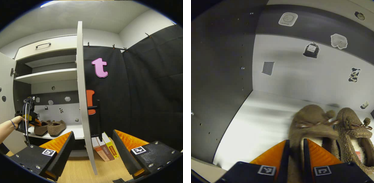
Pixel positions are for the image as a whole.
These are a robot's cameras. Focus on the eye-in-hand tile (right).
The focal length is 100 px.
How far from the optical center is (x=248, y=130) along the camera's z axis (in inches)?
6.99

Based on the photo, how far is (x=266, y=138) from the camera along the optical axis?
6.62 inches

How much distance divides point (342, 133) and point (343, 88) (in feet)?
0.545

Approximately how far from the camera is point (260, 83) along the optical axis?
291 mm

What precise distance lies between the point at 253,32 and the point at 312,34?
5.73 inches

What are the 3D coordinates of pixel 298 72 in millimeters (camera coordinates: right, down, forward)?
(42, -59, 252)

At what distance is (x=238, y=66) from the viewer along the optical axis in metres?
0.193

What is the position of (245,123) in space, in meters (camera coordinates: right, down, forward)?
(-0.084, 0.078, 0.192)

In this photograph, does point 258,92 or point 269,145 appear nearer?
point 269,145

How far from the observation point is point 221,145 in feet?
0.437

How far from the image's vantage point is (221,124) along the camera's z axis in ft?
0.512

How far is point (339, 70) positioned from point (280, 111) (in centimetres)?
20.3

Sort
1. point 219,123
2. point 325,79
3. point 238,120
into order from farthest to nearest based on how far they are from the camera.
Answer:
point 325,79 → point 238,120 → point 219,123

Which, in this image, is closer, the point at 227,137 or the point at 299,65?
the point at 227,137

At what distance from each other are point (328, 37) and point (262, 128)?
0.285 meters

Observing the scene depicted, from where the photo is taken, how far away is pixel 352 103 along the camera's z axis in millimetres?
279

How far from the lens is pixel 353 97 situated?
0.864 ft
